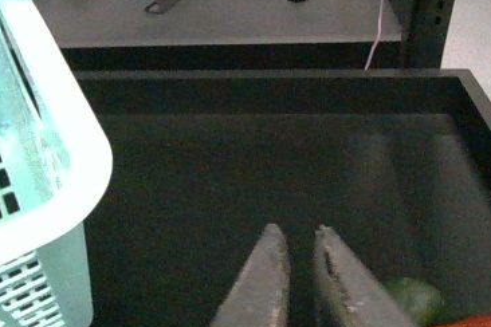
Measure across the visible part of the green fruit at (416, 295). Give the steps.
True size: about 5.0 cm
Endpoints: (399, 278), (438, 316)
Apparent size = sqrt((438 - 399)^2 + (316 - 278)^2) = 54 px
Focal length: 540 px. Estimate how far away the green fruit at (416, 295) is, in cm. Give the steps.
Distance from the camera = focal length * true size / apparent size = 540 * 5.0 / 54 = 50.0 cm
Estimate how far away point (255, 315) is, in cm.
7.3
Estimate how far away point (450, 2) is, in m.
0.800
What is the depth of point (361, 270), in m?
0.085
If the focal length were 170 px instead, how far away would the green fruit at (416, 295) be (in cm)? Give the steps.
Distance from the camera = focal length * true size / apparent size = 170 * 5.0 / 54 = 15.7 cm
